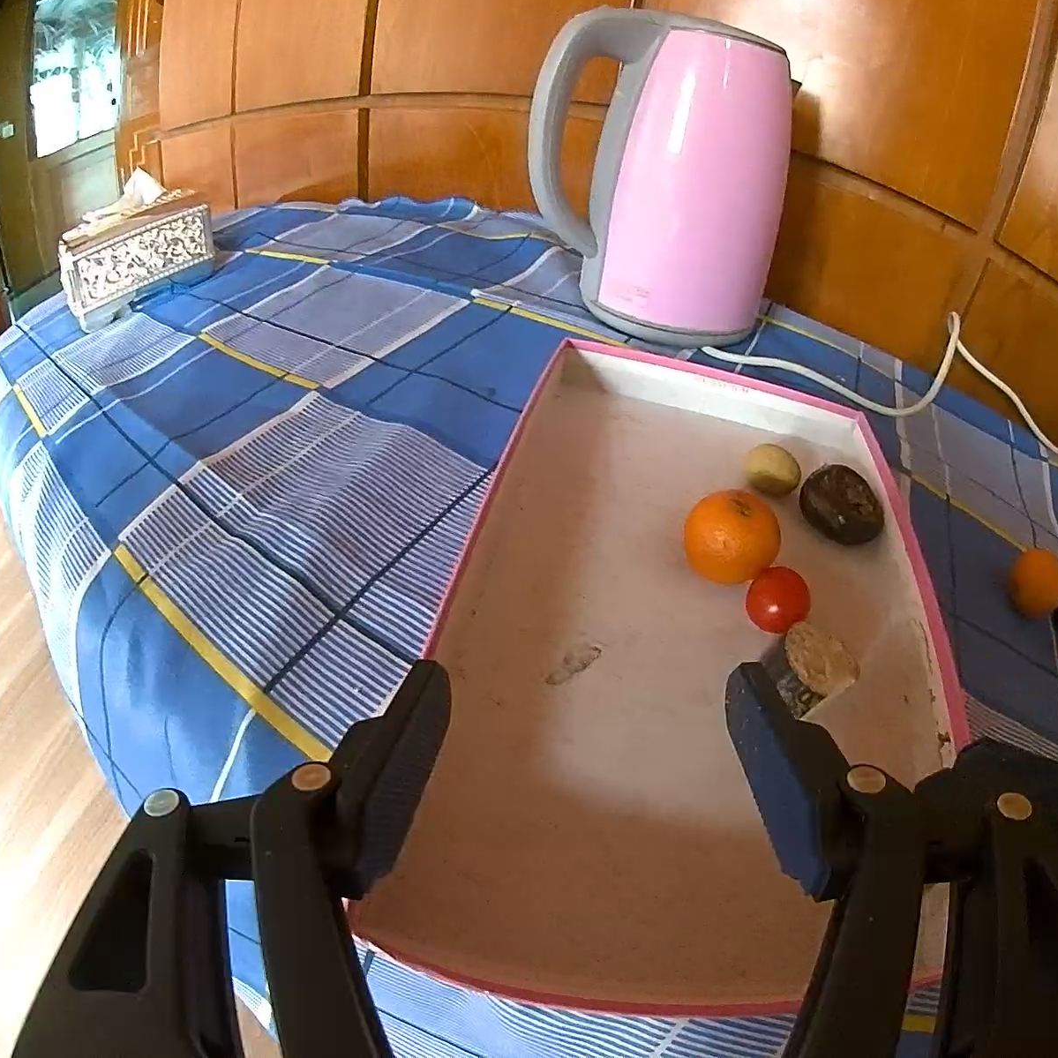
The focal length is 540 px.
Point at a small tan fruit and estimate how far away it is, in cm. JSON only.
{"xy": [773, 469], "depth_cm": 26.1}
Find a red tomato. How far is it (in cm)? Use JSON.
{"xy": [777, 598], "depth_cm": 19.7}
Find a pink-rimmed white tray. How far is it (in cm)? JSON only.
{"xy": [503, 476], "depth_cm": 21.6}
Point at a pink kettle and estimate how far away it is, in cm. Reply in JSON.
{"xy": [679, 176], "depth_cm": 29.8}
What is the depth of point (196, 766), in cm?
14.4
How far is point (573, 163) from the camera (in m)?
0.501
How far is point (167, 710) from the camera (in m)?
0.153
